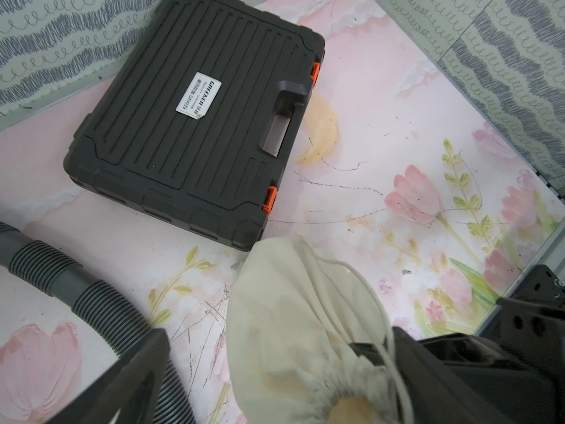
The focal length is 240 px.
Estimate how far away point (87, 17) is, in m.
0.371
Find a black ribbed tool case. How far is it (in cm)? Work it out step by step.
Location: (220, 62)
Edge pixels: (117, 76), (291, 146)
Apparent span = sqrt((291 - 117)^2 + (146 - 76)^2) = 188 px
Physical span ≈ 26.9 cm
Distance from the camera = focal length * physical span / apparent span = 240 * 26.9 / 188 = 34.3 cm
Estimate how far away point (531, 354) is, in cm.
10.7
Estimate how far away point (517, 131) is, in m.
0.535
